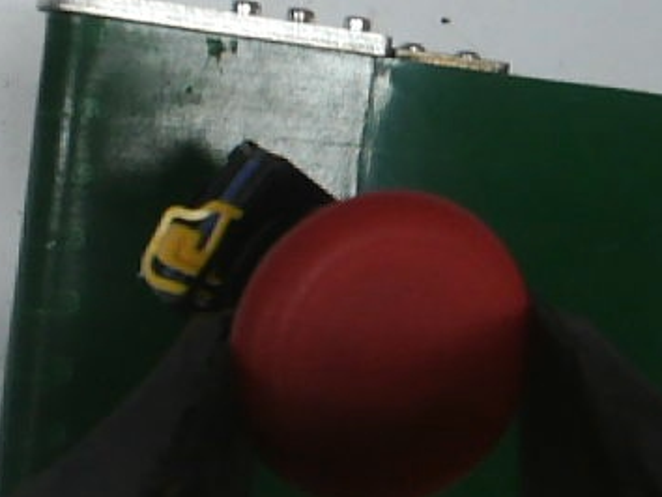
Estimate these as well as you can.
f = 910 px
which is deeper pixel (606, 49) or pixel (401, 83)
pixel (606, 49)
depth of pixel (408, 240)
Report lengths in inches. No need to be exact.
5 inches
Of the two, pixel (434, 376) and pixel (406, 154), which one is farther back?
pixel (406, 154)
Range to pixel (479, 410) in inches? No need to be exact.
5 inches
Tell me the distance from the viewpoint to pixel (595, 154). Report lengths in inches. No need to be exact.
9 inches
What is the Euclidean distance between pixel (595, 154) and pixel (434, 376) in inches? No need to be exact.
5 inches
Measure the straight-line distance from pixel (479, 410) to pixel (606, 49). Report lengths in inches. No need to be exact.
9 inches
